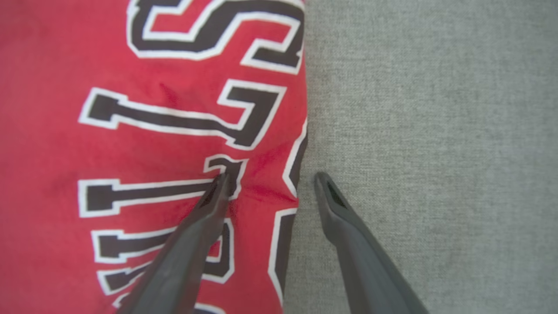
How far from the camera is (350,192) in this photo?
92 mm

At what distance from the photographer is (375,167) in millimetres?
91

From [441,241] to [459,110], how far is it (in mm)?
57

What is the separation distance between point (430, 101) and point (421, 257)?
68 mm

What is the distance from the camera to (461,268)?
0.303ft

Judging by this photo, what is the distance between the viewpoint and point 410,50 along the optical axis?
0.289 ft

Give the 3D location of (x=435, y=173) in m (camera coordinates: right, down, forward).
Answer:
(0.067, 0.001, 0.089)

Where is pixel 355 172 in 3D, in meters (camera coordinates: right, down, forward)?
(0.033, 0.000, 0.091)

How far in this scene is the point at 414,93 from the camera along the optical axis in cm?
8.8

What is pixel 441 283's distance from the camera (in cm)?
9.4

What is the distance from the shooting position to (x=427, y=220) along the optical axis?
0.299 feet

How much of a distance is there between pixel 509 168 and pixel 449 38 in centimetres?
6.2

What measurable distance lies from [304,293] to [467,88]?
11.6 cm

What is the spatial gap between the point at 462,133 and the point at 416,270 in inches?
2.49

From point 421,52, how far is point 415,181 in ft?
0.180

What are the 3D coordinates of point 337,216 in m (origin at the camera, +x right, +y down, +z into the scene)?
(0.022, 0.016, 0.079)

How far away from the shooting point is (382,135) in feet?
0.294

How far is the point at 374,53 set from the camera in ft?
0.291
